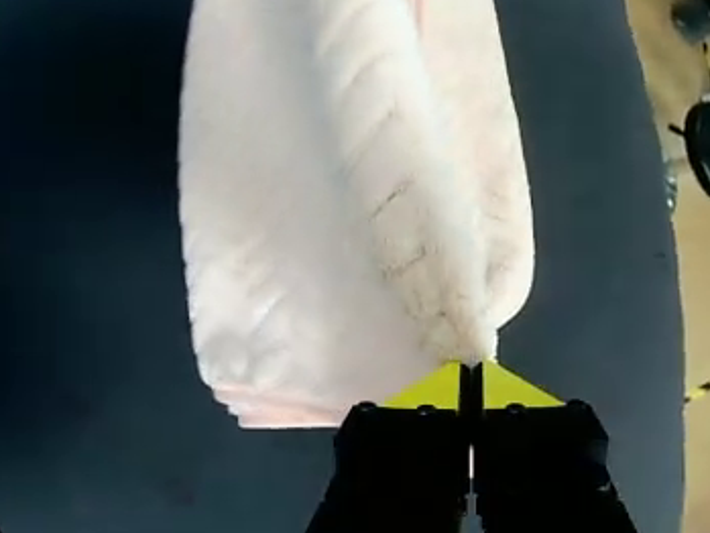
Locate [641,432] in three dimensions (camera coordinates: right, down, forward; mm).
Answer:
(224, 148, 278)

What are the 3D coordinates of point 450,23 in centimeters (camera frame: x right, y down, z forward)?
(5.8, -16.7, 25.7)

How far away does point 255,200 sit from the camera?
0.197m

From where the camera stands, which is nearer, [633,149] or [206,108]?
[206,108]

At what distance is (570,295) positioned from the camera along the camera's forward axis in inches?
10.85

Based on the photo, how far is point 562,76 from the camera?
285mm

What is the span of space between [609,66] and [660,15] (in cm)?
156.7

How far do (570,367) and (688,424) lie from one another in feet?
4.479

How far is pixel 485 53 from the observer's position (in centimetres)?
26.4

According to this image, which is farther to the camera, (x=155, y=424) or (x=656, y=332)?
(x=656, y=332)

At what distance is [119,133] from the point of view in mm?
244

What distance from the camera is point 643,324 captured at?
283mm

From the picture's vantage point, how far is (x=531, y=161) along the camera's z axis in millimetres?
277

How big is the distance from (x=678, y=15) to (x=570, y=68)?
1.668 m

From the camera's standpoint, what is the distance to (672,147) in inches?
43.64

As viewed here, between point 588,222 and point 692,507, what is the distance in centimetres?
164.0

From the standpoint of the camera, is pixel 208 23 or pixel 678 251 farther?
pixel 678 251

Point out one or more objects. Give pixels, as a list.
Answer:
- towel [355,141]
